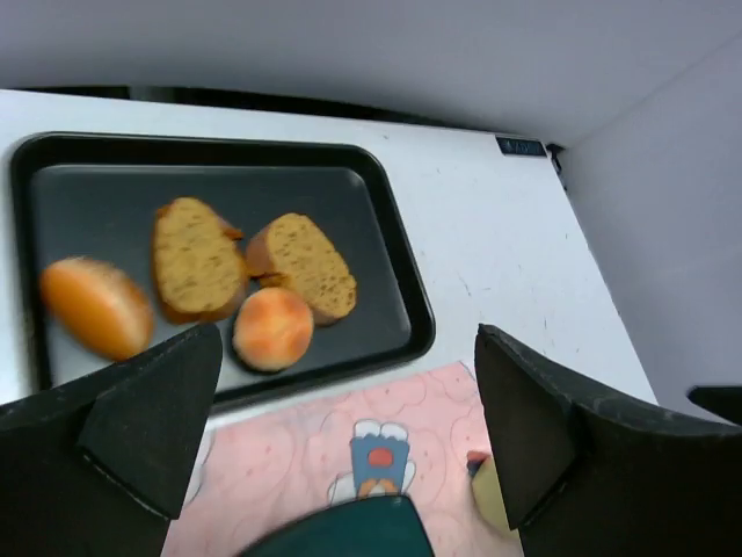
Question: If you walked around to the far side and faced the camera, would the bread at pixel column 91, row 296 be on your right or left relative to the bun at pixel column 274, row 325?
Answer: right

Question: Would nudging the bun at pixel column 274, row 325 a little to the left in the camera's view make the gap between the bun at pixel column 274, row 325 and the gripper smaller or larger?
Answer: larger

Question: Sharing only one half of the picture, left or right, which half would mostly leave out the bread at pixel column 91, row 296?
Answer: right

